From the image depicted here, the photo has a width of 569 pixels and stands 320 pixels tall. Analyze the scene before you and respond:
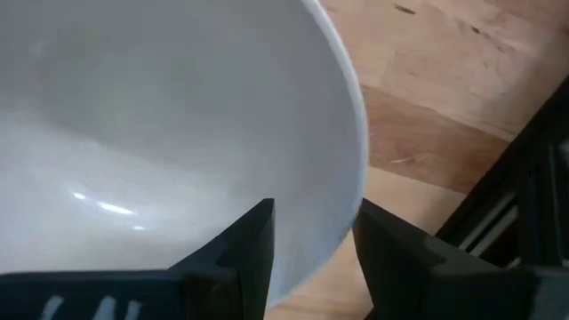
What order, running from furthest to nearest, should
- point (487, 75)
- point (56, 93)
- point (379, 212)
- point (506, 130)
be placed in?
point (506, 130)
point (487, 75)
point (56, 93)
point (379, 212)

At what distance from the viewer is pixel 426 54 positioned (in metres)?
0.143

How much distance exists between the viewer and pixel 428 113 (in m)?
0.161

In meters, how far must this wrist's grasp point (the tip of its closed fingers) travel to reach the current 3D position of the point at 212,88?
0.076

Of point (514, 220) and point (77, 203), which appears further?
point (514, 220)

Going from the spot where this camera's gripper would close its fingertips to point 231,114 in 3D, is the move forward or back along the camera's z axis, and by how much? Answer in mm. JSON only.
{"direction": "forward", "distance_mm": 33}

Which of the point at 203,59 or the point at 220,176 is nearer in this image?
the point at 203,59

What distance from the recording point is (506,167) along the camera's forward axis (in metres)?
0.181

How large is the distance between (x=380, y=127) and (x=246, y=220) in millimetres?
107

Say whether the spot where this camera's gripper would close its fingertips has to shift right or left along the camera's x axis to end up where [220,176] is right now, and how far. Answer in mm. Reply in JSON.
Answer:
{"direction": "left", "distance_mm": 48}

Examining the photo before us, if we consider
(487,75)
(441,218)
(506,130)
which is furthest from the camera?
(441,218)

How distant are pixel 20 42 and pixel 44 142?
4.4 cm

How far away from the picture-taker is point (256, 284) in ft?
0.240

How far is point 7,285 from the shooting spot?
35 mm

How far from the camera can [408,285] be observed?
0.066 m

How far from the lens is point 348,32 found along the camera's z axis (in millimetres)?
134

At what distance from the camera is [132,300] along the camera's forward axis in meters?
0.035

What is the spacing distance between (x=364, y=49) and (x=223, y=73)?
6.8cm

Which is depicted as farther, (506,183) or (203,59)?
(506,183)

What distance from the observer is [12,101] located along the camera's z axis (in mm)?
124

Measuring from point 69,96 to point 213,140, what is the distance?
2.65 inches

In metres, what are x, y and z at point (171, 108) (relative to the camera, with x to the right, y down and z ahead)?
(-0.058, -0.025, 0.141)

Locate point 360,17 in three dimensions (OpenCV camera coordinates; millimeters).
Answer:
(32, -65, 131)

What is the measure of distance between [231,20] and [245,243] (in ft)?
0.315

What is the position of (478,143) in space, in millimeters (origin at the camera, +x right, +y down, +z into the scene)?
(116, -10, 176)

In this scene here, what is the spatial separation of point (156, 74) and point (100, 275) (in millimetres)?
118

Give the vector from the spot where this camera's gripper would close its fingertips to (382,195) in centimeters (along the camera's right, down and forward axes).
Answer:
(5.0, 0.4, 8.0)
